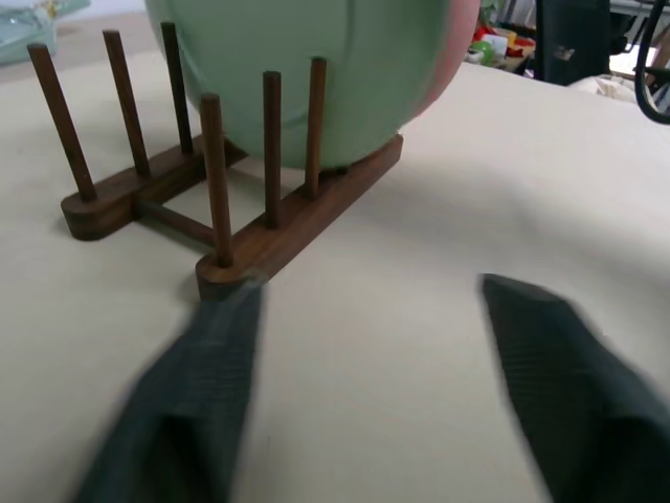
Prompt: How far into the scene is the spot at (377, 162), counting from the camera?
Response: About 29.8 cm.

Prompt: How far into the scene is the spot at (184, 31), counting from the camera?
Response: About 23.8 cm.

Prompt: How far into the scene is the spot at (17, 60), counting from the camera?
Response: About 42.8 cm.

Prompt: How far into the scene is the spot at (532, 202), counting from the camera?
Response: About 30.1 cm.

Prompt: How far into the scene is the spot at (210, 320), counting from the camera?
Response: About 7.7 cm.

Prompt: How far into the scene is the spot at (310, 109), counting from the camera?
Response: About 21.2 cm.

